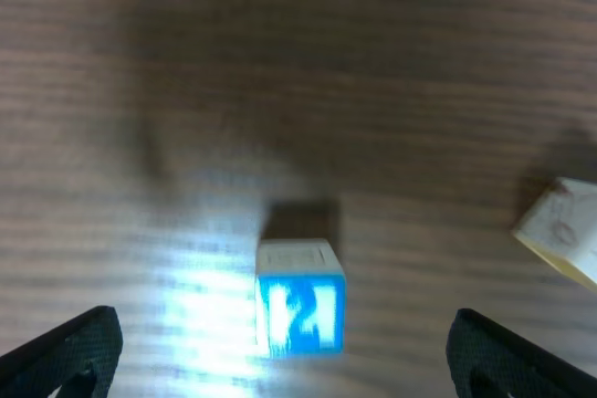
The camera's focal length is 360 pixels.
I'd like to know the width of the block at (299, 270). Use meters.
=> 0.029
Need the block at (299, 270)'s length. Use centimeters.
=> 4.2
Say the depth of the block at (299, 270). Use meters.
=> 0.120
